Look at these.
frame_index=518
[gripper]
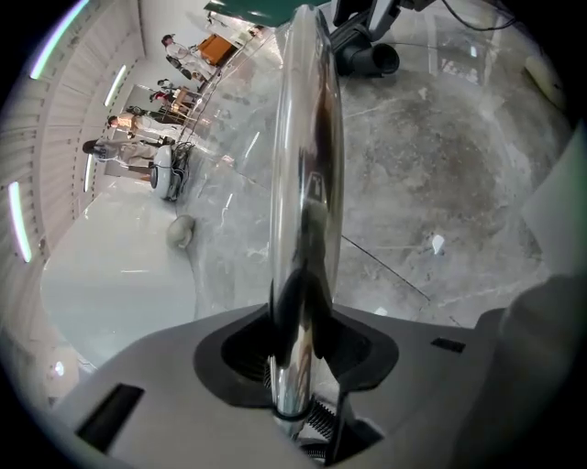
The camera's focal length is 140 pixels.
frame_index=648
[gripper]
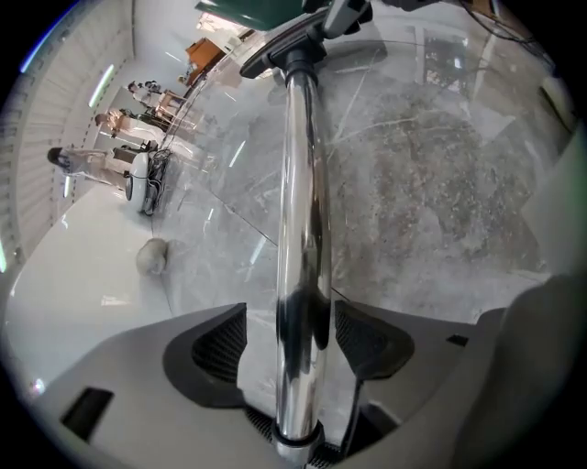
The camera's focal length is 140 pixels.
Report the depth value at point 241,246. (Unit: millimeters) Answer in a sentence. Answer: It's about 171 mm away.
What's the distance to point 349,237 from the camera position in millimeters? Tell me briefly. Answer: Approximately 109 mm.
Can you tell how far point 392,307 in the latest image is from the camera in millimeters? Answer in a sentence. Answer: I'd say 86 mm.
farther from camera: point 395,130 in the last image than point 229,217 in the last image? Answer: no
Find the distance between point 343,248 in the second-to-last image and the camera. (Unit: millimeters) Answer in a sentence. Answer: It's about 156 mm away.
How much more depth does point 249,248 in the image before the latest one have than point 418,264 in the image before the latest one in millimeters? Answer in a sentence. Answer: Point 249,248 in the image before the latest one sits 147 mm further back.
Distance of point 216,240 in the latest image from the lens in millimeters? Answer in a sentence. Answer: It's 203 mm away.
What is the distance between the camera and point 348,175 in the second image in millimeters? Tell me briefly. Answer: About 114 mm from the camera.
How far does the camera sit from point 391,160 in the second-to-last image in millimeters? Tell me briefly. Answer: Looks like 126 mm.
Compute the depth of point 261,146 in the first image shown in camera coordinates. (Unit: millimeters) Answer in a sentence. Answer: It's about 264 mm away.
